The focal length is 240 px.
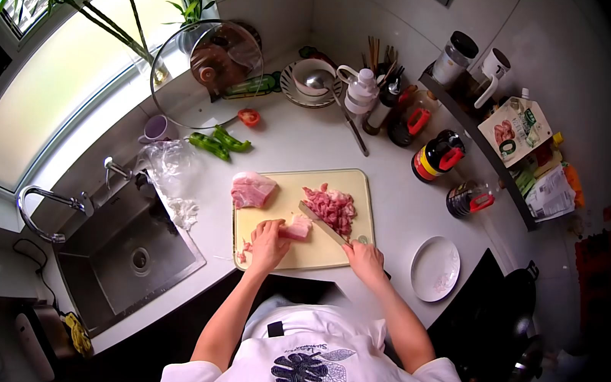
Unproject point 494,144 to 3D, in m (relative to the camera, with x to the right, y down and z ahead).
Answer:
(0.446, -0.094, 0.406)

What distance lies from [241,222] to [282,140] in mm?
276

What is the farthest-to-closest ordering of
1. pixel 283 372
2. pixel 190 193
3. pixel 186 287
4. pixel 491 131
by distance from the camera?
1. pixel 190 193
2. pixel 186 287
3. pixel 491 131
4. pixel 283 372

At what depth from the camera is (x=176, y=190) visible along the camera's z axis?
625 millimetres

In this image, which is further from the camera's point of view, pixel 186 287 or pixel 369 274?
pixel 186 287

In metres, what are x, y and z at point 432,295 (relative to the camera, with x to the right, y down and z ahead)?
(0.400, 0.329, 0.603)

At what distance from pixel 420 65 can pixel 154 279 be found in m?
1.210

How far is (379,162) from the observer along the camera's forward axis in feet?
2.406

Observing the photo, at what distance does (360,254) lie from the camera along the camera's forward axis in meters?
0.517

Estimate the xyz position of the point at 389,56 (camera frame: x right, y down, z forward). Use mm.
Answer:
(272, -404, 608)

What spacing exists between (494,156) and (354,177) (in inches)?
16.09

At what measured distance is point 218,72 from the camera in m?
0.658

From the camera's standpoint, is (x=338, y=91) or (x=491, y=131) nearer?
(x=491, y=131)

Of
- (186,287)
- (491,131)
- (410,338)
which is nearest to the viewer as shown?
(410,338)

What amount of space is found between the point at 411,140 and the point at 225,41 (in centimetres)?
66.6

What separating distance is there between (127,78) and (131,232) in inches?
24.60

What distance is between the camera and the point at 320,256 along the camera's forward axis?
2.028ft

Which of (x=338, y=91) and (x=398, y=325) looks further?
(x=338, y=91)

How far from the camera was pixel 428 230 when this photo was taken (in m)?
0.679

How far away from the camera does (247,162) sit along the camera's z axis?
681 mm

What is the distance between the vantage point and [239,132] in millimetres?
716

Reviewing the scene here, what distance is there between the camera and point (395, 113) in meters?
0.664

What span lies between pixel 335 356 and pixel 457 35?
60.8 cm
